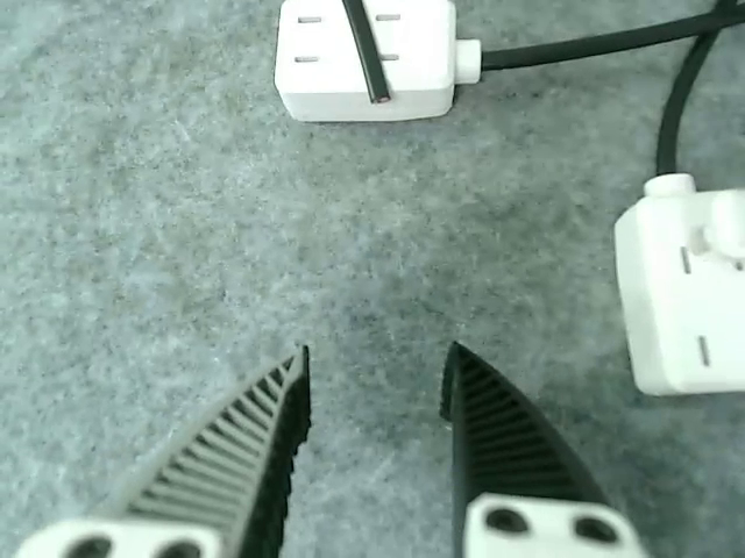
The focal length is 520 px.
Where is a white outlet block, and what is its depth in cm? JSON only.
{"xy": [681, 237], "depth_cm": 13.2}
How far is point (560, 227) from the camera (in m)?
0.154
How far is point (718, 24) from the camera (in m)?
0.154
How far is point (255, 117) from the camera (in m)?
0.170
